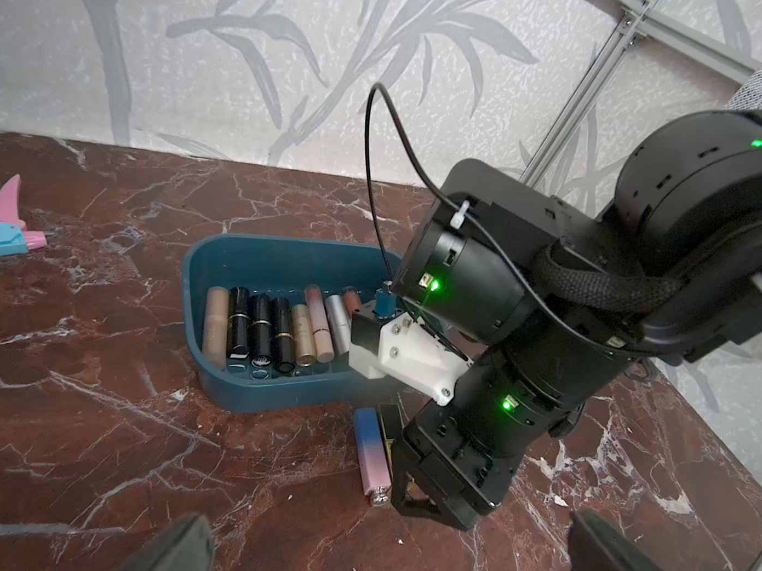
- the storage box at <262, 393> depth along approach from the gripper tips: 17 cm.
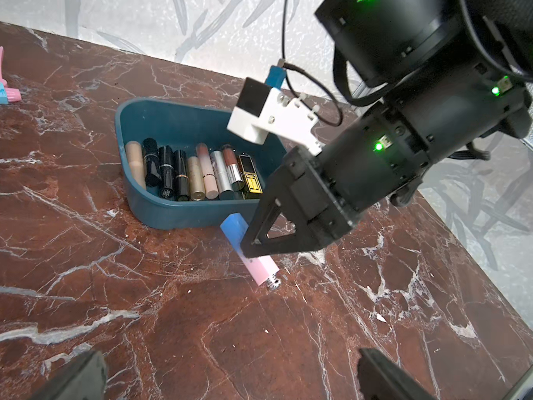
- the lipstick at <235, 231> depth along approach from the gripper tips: 17 cm.
